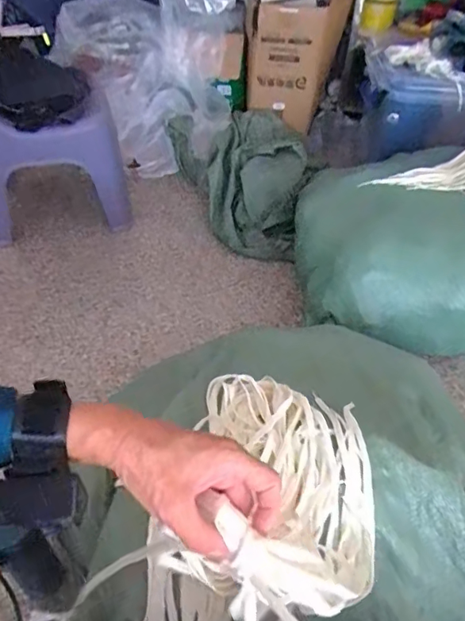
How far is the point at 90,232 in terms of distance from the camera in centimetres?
141.9

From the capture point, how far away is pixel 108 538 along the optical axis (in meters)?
0.55

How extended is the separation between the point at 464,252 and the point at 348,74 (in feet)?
3.37

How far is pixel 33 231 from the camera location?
1.39 metres

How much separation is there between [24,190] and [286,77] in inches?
34.98

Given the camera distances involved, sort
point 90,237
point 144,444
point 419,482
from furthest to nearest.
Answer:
point 90,237, point 419,482, point 144,444

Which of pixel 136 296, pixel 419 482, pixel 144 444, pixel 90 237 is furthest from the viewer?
pixel 90 237

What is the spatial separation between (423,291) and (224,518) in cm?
74.9

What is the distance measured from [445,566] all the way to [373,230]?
0.67m

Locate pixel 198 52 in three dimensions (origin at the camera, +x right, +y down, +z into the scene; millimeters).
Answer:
(-112, -860, 1651)

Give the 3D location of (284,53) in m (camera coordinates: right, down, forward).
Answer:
(0.164, -0.809, 1.564)

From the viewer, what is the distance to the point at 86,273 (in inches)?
52.04

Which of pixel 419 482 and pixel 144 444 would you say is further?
pixel 419 482

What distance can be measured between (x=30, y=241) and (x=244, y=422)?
1038 millimetres

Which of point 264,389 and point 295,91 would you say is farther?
point 295,91

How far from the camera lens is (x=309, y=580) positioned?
36.8cm

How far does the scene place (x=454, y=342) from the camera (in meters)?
1.03

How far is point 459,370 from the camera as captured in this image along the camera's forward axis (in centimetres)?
112.2

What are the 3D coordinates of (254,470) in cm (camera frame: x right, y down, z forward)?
(1.6, 11.6, 35.9)

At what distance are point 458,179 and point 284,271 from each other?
46.3 centimetres

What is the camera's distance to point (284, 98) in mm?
1639

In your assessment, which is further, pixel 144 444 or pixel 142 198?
pixel 142 198

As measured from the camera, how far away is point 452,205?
42.84 inches
